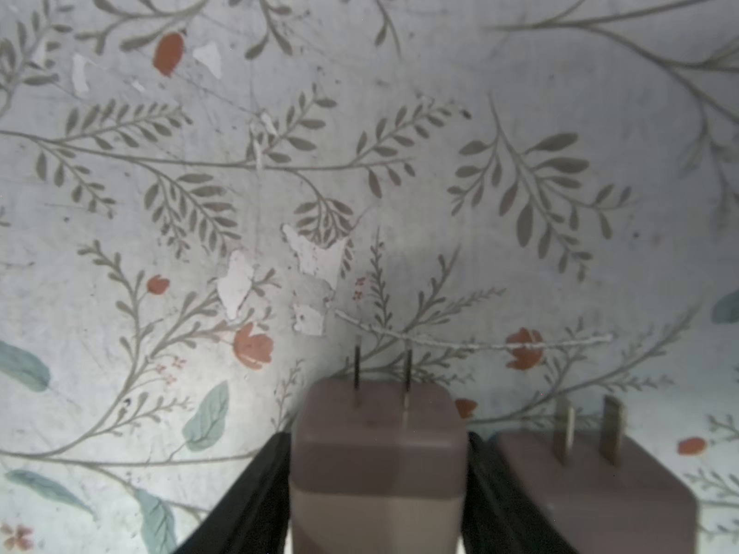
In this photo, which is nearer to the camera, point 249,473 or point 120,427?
point 249,473

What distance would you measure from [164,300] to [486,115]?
4.15 inches

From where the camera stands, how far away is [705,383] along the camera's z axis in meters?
0.09

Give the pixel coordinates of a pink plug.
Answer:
(378, 470)

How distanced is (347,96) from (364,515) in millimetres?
100

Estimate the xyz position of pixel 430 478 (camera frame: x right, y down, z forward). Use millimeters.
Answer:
(14, 44, 73)

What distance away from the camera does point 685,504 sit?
2.72 inches

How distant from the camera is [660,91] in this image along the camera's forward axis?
0.266ft

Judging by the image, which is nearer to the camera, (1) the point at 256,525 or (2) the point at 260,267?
(1) the point at 256,525

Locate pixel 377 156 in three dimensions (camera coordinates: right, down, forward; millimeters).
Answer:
(2, -32, 87)

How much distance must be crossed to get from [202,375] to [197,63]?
3.29 inches

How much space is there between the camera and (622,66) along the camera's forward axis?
81 mm

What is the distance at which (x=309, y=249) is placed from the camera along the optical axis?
0.09m

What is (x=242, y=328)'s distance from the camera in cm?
9.5

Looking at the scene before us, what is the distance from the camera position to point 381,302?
92 mm

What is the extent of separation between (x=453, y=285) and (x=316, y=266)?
40 mm

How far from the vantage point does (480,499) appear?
7.1cm

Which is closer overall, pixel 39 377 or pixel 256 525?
pixel 256 525
